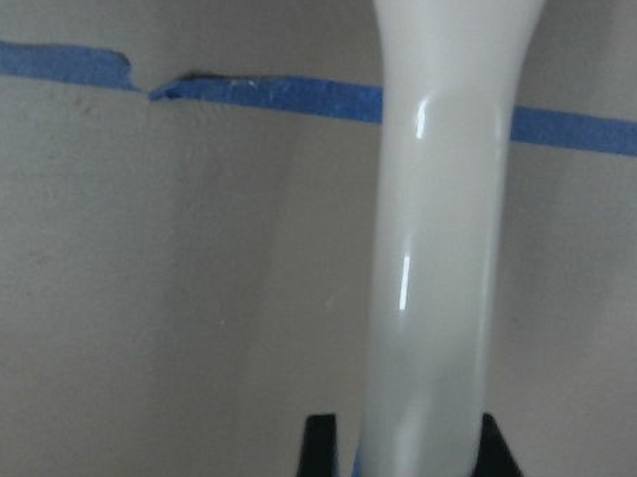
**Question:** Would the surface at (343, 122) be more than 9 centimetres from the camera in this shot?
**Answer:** yes

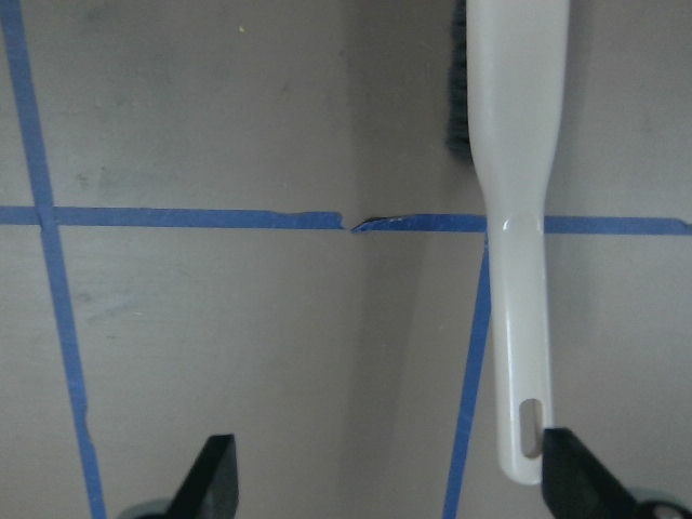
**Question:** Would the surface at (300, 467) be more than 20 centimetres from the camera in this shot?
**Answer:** yes

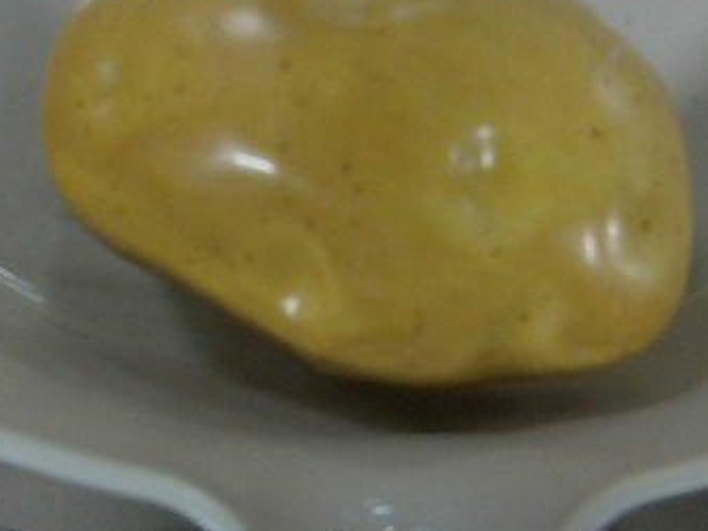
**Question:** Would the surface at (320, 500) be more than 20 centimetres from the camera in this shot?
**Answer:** no

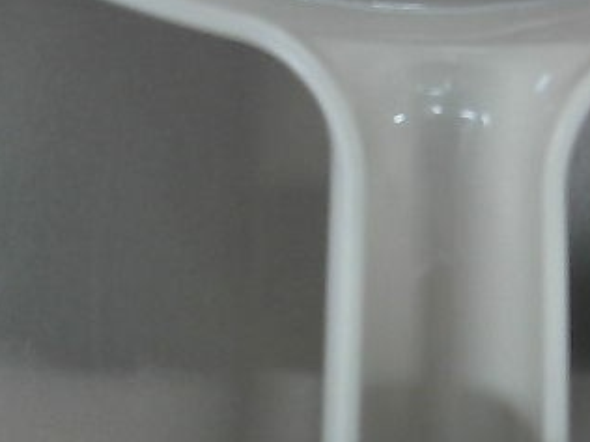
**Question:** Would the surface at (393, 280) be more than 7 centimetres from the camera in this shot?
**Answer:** yes

